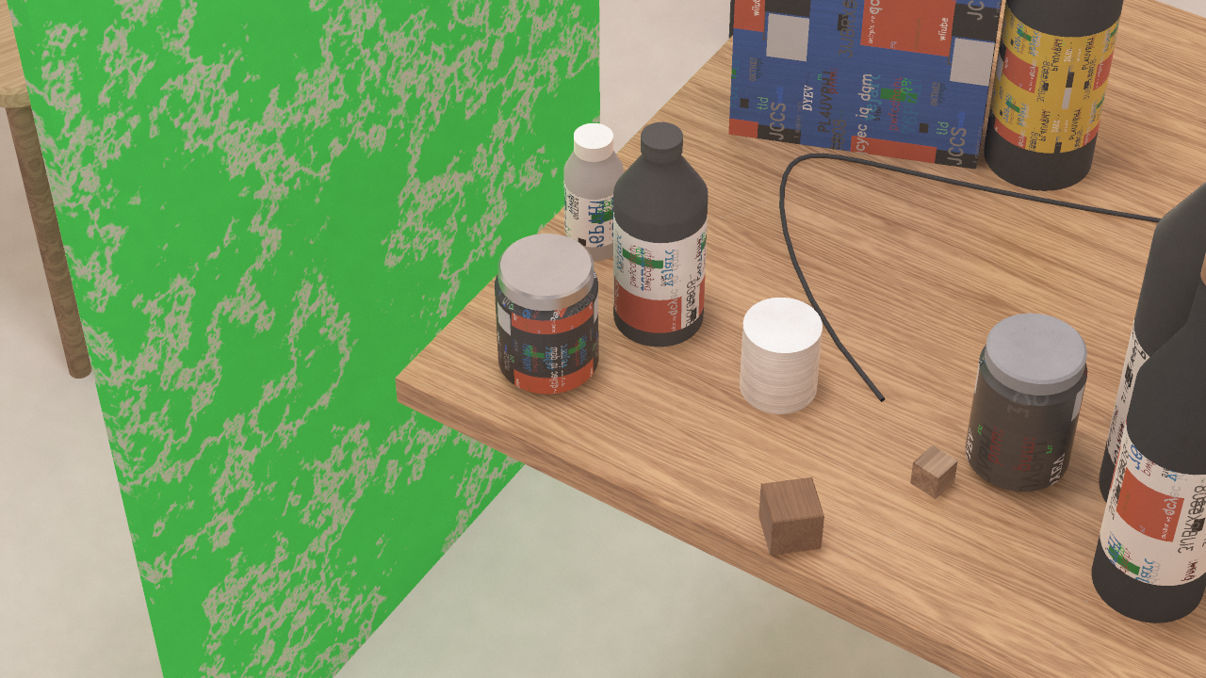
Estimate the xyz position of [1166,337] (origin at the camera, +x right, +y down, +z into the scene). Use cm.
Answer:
(36.3, -0.1, 147.6)

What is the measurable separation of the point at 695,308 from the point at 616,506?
6.66 inches

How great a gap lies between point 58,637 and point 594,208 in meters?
1.104

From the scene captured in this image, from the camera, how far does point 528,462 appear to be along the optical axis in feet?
5.501

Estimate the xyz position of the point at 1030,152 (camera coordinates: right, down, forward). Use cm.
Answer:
(33.9, -14.9, 182.3)

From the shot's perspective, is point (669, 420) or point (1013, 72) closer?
point (669, 420)

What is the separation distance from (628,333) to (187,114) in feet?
1.413

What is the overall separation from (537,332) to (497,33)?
70.5 cm

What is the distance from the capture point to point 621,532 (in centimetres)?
267.5

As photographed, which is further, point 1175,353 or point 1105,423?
point 1105,423

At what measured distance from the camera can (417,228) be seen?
2292 mm

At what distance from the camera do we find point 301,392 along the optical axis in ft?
7.284

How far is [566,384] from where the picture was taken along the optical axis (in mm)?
1680

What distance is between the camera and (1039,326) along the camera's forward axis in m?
1.577

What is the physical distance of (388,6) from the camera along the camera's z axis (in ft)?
6.829

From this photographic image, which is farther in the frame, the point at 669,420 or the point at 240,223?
the point at 240,223

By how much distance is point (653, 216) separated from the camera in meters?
1.636

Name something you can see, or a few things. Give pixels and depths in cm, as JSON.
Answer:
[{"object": "block", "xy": [934, 472], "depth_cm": 160.6}, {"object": "bottle", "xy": [592, 189], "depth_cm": 173.9}]
